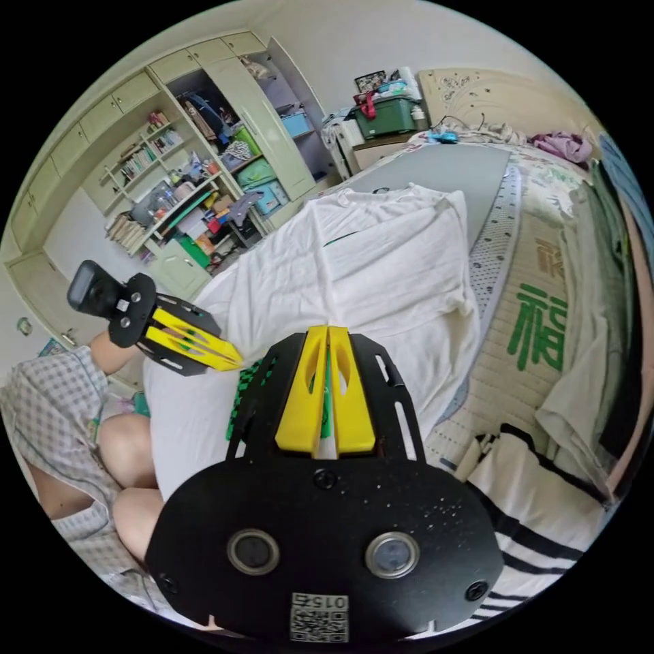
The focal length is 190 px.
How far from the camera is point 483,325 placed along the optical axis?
17.8cm

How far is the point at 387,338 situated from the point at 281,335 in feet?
0.479

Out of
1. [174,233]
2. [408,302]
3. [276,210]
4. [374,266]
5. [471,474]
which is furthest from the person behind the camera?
[276,210]

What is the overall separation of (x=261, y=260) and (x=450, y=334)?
1.577 feet

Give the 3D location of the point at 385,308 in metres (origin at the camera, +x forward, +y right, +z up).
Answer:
(0.240, 0.077, 0.028)

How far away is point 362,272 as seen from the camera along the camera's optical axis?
292mm

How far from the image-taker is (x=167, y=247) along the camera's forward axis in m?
1.648

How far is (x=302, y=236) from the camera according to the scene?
18.69 inches

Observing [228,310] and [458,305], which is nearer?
[458,305]

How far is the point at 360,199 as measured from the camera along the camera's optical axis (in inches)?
19.05

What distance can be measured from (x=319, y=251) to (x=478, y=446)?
408 mm

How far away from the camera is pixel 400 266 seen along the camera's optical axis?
0.887ft

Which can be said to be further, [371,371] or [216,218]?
[216,218]

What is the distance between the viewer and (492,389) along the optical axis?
0.145 meters

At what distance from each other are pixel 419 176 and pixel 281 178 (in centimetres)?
240.4

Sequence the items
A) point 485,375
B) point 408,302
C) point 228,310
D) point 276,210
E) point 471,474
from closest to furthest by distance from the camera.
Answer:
point 471,474, point 485,375, point 408,302, point 228,310, point 276,210

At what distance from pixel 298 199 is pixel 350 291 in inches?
110.97

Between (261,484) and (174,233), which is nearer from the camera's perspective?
(261,484)

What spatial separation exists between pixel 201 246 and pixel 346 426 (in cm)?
292.4

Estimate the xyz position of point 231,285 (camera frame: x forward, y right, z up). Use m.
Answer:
(0.475, -0.261, 0.119)

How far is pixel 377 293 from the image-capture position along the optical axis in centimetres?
25.9

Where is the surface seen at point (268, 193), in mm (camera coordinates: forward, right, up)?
(2197, -819, 1883)

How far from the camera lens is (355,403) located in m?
0.071
